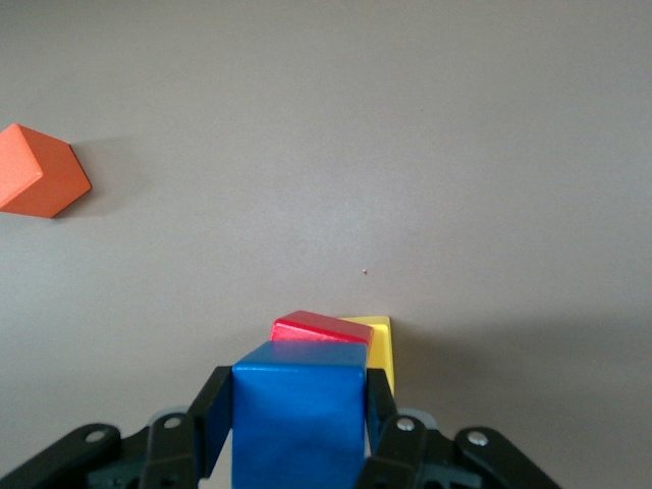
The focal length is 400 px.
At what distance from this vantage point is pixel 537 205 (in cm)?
27.4

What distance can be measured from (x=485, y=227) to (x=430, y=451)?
0.664ft

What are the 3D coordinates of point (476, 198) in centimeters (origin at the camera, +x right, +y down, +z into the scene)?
(10.6, -3.4, 28.2)

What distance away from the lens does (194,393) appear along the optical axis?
0.31m

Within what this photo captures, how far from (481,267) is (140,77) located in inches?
12.68

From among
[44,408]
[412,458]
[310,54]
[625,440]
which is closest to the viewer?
[412,458]

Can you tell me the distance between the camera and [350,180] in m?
0.30

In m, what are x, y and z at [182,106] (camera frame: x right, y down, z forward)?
(-0.123, -0.118, 0.330)

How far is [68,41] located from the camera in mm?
356

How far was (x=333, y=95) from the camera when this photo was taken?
12.05 inches

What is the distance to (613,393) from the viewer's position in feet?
0.85

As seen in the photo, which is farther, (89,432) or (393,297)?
(393,297)

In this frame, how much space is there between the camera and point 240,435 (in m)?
0.15

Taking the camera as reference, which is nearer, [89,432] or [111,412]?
[89,432]

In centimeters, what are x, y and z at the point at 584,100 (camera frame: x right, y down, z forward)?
(17.8, -10.2, 27.2)

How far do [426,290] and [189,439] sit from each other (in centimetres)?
20.8

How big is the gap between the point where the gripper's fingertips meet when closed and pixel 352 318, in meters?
0.13

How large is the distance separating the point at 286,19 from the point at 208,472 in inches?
12.61

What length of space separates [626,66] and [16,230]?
50.7 cm

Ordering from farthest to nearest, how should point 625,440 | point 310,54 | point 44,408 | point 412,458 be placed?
point 44,408 → point 310,54 → point 625,440 → point 412,458

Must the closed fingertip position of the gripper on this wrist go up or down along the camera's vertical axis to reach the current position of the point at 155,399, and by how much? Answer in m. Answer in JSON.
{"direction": "down", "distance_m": 0.065}

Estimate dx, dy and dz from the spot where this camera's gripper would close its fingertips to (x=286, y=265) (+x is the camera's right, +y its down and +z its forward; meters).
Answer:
(-0.021, -0.045, 0.141)

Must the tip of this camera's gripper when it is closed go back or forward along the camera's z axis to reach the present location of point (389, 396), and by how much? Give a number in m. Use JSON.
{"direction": "back", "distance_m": 0.032}

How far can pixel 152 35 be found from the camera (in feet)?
1.12

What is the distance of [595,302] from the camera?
0.26 metres

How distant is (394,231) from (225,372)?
6.99 inches

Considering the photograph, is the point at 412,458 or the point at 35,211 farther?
the point at 35,211
